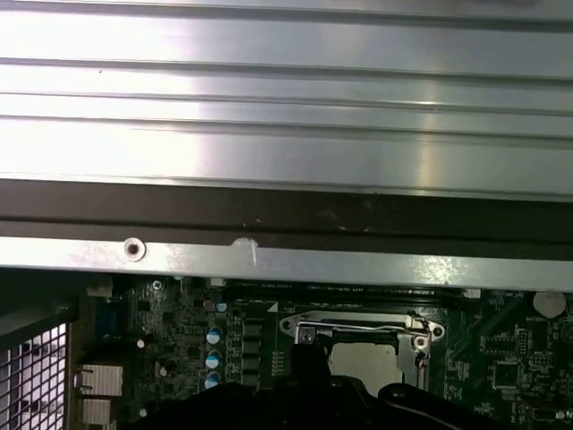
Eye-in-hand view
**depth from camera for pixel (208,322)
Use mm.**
That's 224 millimeters.

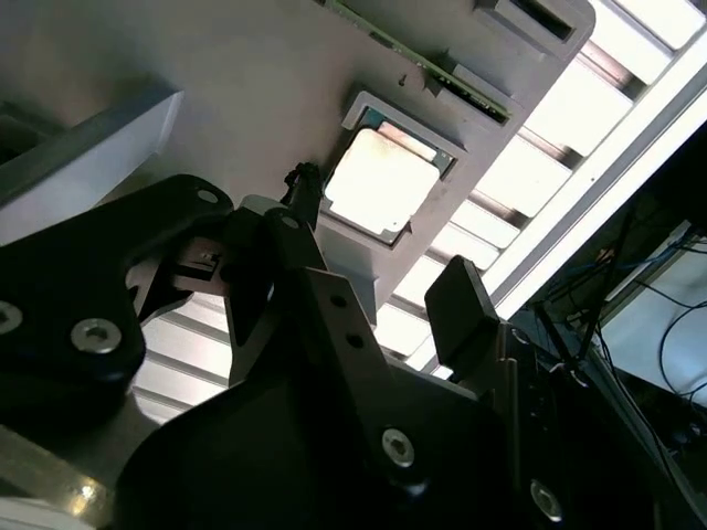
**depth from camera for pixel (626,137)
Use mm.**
That's 214 millimeters.

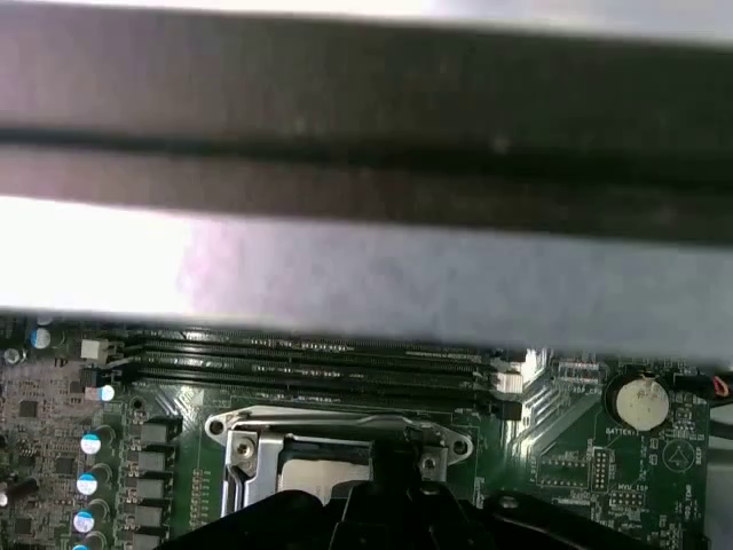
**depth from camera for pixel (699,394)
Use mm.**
That's 173 millimeters.

